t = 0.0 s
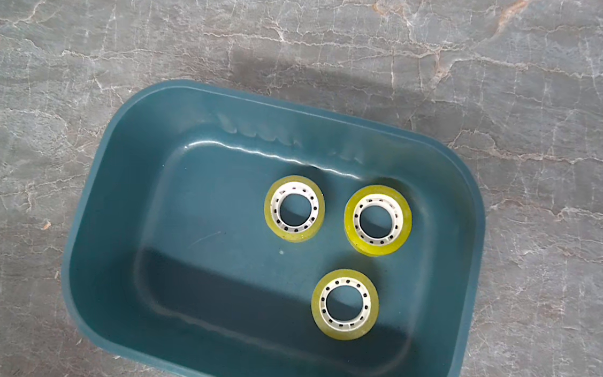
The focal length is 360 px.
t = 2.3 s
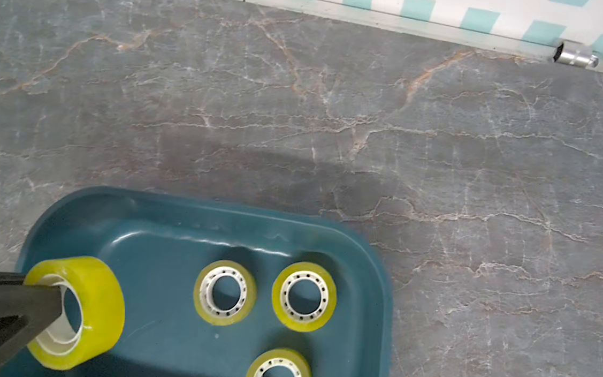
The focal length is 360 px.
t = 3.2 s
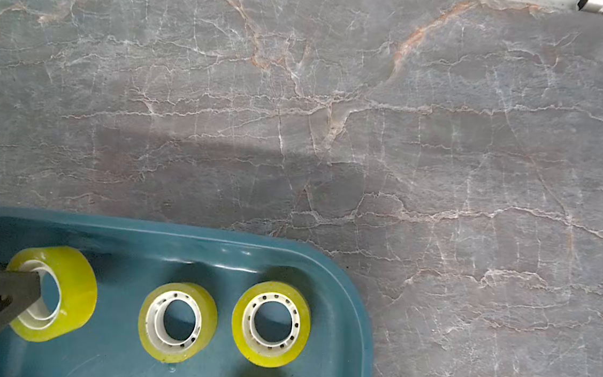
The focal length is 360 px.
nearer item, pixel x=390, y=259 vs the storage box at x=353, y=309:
storage box at x=353, y=309
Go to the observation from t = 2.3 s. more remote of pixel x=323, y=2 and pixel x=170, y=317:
pixel x=323, y=2
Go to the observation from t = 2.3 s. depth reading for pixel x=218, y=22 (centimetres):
35.9
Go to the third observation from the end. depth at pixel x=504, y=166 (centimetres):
28.1
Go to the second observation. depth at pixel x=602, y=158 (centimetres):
29.8
